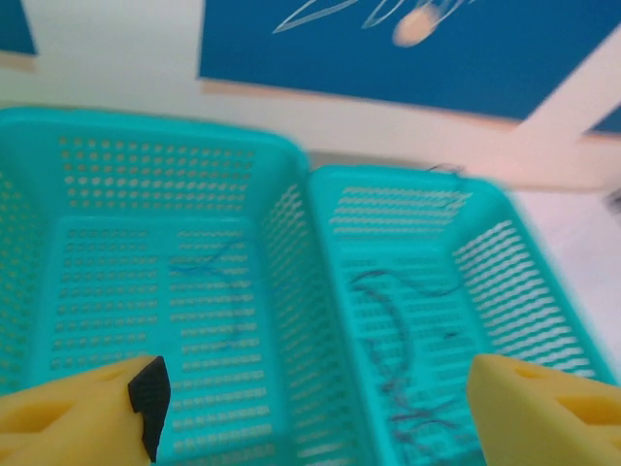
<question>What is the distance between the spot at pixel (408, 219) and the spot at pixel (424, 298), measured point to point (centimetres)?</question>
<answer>Approximately 9.4 centimeters</answer>
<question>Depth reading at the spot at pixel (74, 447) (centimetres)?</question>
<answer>Approximately 6.1 centimeters</answer>
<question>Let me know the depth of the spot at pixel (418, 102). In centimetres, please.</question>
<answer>Approximately 42.9 centimeters</answer>
